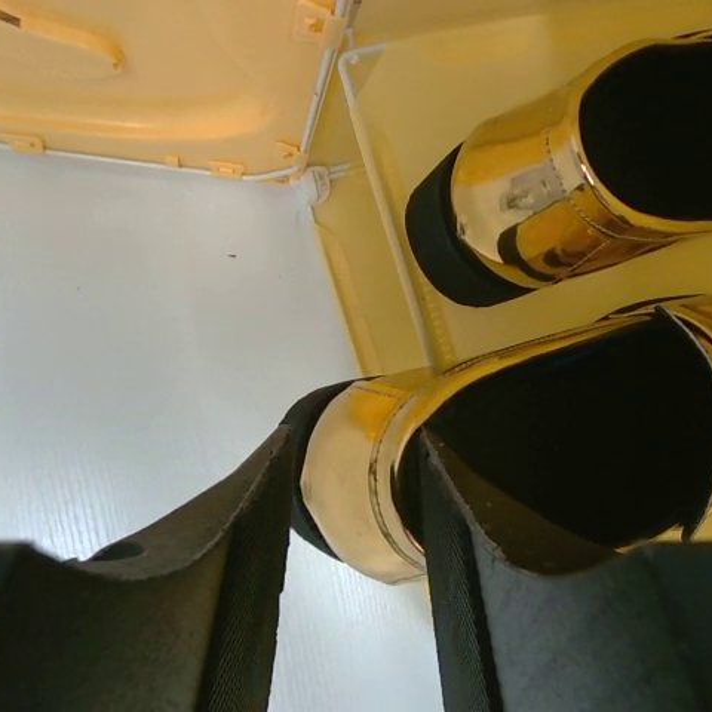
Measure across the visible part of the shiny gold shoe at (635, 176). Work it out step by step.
Actual span ≈ 6.4 cm
Opposite edges: (600, 61), (657, 248)
Span in the image = √((657 − 600)² + (248 − 61)²) = 195 px
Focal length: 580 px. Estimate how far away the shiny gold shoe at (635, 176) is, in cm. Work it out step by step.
Depth = focal length × actual span / span in the image = 580 × 6.4 / 195 = 19.0 cm
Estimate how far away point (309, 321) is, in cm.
40.8
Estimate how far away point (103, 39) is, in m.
0.274
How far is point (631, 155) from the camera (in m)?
0.184
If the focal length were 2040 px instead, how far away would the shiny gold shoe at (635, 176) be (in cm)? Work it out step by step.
Depth = focal length × actual span / span in the image = 2040 × 6.4 / 195 = 67.0 cm
